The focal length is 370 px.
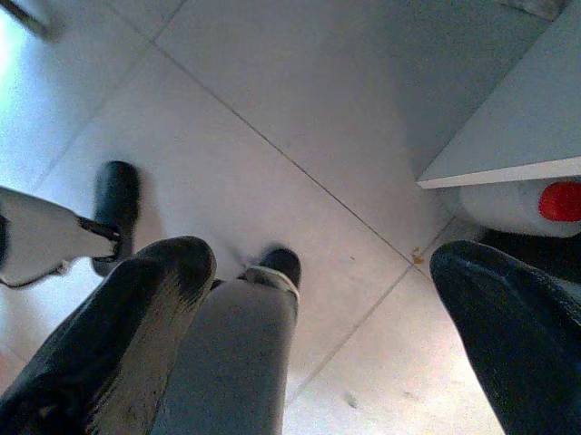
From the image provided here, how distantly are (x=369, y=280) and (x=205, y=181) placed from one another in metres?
0.323

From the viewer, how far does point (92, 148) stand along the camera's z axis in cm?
59.2

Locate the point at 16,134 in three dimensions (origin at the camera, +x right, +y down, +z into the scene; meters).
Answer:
(-0.444, -0.131, 0.587)

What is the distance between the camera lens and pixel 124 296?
0.213 ft

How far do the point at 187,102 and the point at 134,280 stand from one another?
0.567 meters

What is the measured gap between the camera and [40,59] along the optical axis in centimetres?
57.0

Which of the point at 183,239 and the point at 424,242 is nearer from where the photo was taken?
the point at 183,239

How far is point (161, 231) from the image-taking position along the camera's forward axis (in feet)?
1.995

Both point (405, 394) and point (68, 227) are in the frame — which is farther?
point (405, 394)

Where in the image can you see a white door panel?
(508, 137)

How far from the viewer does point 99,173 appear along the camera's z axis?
595mm

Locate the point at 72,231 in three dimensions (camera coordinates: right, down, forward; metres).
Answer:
(-0.260, 0.019, 0.432)

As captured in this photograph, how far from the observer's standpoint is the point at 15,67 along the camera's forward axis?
57.1 centimetres

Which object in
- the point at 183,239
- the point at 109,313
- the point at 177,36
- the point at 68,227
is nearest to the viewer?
the point at 109,313

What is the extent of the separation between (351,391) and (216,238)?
14.22 inches

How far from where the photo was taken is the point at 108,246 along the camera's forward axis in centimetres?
49.5

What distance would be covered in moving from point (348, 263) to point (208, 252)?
21.10 inches

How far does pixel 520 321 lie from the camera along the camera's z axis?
2.67 inches
